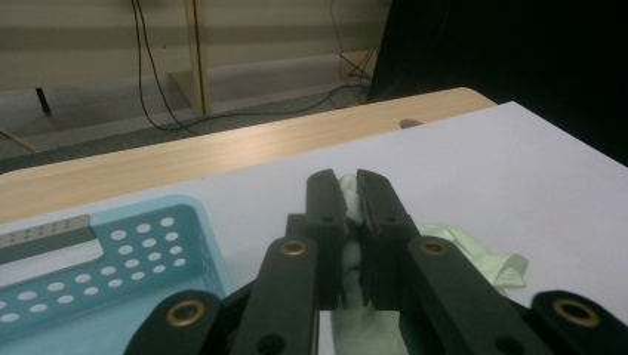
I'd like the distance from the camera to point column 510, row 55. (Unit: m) about 1.063 meters
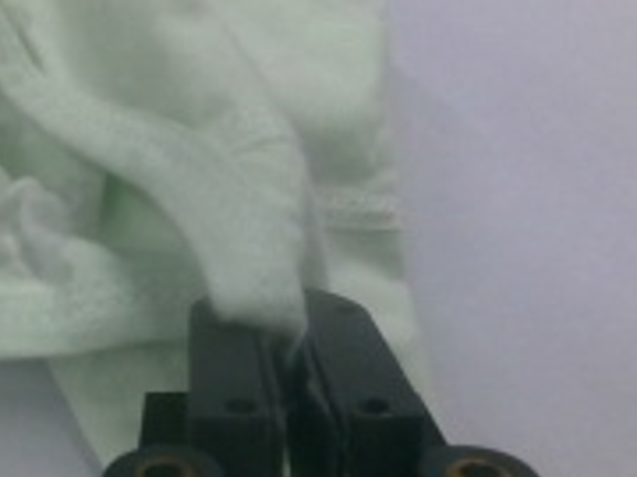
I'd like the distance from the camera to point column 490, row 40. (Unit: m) about 0.223 meters
